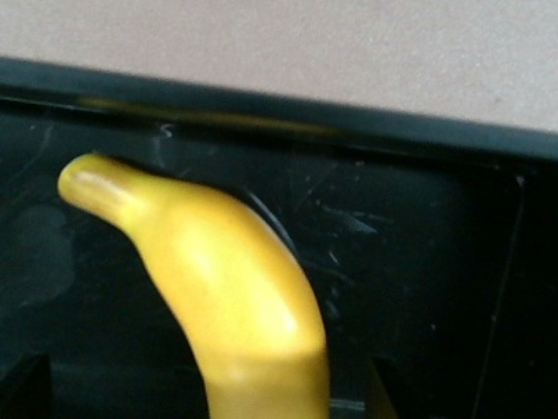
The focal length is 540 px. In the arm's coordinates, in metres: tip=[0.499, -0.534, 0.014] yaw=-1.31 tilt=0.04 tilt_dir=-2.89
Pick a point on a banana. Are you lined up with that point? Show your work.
Banana: at (235, 289)
Going straight down, the gripper lands at: (208, 384)
Error right in the image ≈ 0.009 m
Error up in the image ≈ 0.035 m
Image right, in the arm's axes = (cos(yaw), sin(yaw)) = (cos(-1.31), sin(-1.31)) = (0.258, -0.966)
Image up, in the arm's axes = (-sin(yaw), cos(yaw)) = (0.966, 0.258)
Move = error right × image right + error up × image up = 0.009 × (0.258, -0.966) + 0.035 × (0.966, 0.258) = (0.036, 0.000) m
New position = tip + move = (0.499, -0.534) + (0.036, 0.000) = (0.535, -0.534) m
Distance to move = √(0.036² + 0.000²) = 0.036 m
Lined up (within 0.02 m)? 0.036 ≥ 0.02, so no
